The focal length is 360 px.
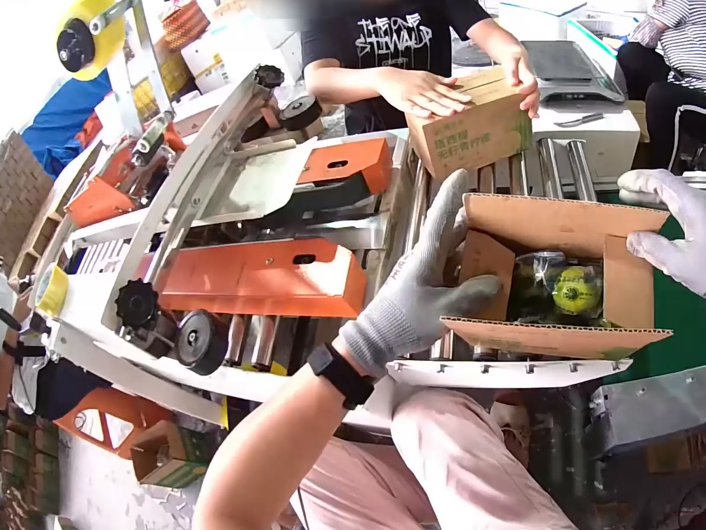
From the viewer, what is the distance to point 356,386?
0.298 metres

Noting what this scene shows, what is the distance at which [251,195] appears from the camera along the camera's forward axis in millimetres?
498

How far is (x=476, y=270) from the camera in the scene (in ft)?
1.041

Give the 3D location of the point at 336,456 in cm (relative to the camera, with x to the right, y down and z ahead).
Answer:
(-4.7, 32.6, 57.3)

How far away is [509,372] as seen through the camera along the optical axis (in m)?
0.381

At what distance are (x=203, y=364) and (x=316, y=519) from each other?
1.013 feet

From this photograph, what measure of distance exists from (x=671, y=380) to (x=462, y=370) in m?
0.358

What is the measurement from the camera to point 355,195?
24.27 inches

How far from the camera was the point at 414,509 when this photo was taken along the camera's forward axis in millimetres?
549

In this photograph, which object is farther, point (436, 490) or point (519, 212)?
point (436, 490)

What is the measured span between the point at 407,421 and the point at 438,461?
2.86 inches

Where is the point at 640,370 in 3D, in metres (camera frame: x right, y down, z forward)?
(0.437, 0.169, 0.416)

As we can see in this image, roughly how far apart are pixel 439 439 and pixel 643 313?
316mm

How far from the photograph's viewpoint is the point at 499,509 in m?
0.365

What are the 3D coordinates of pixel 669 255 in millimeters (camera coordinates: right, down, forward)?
(244, -10, 204)

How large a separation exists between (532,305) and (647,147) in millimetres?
1059

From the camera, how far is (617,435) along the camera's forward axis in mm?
376

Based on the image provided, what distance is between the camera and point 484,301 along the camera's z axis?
29.5cm

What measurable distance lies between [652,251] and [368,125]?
0.794 meters
